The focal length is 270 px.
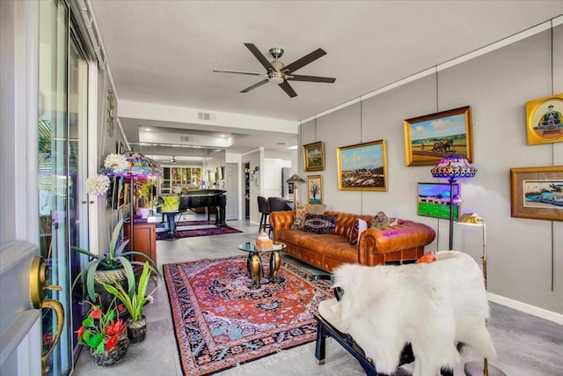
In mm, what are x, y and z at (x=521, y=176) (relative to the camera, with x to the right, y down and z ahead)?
(2463, -118, 2744)

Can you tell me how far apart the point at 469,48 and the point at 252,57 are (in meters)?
2.50

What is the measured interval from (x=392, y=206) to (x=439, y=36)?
2.30m

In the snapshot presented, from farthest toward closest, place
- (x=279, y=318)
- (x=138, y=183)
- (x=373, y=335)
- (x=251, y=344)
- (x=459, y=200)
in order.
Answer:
(x=138, y=183)
(x=459, y=200)
(x=279, y=318)
(x=251, y=344)
(x=373, y=335)

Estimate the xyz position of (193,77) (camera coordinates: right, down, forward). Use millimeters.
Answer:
(-1243, -1574, 3793)

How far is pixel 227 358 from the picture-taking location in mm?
2000

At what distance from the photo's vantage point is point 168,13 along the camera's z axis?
2.41 m

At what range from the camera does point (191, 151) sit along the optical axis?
11.0 metres

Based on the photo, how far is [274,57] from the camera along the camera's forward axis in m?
3.09

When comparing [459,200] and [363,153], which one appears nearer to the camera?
[459,200]

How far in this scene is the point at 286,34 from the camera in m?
2.72

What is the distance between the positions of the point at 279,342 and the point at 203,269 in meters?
2.17

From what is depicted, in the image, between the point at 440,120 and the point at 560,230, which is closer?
the point at 560,230

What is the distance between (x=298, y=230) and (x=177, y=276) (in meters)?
2.12

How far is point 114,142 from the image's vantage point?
3973 millimetres

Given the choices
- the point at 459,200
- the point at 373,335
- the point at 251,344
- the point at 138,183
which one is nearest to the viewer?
the point at 373,335

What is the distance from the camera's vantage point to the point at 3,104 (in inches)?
28.0

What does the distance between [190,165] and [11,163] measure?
45.3ft

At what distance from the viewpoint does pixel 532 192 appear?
267 cm

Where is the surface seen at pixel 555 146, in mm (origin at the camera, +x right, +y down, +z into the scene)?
(2609, -394, 2543)

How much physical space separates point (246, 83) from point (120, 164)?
2205mm

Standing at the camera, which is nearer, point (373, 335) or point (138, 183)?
point (373, 335)

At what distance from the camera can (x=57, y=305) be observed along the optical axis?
77 cm
